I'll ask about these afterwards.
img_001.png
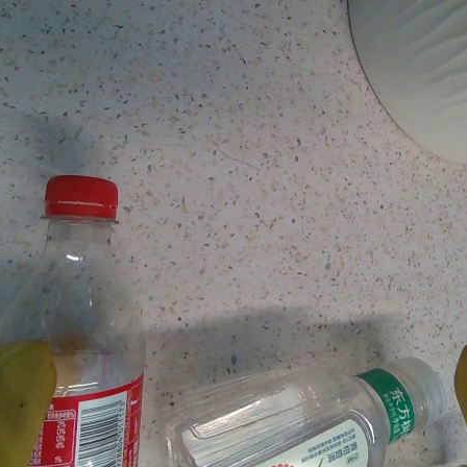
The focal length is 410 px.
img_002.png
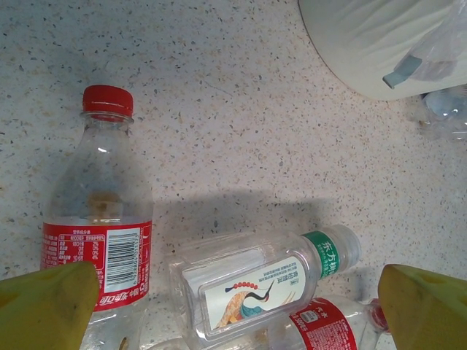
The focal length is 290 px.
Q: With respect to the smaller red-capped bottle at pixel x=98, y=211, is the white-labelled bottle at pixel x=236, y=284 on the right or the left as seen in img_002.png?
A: right
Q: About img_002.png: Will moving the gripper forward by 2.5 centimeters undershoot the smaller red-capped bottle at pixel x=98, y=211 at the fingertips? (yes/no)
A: yes
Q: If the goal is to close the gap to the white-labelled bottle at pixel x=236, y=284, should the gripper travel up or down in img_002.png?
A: down
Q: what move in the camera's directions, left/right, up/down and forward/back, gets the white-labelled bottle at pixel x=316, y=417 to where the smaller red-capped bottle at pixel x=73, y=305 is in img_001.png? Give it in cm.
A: left 10.5, up 6.0, back 2.8
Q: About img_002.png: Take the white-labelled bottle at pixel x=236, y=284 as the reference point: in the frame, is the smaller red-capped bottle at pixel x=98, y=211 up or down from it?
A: up
